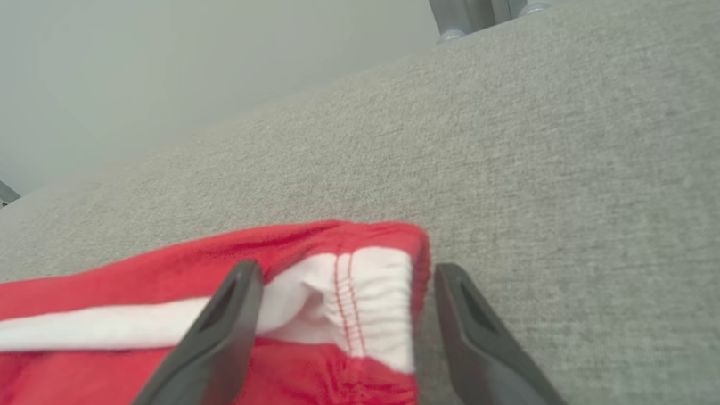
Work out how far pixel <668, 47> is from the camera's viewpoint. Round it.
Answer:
15 cm.
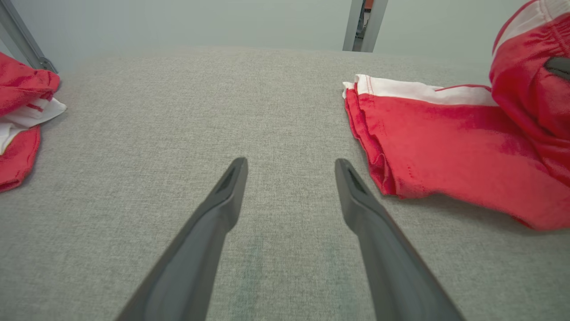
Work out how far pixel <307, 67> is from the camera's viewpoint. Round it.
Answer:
31 cm.
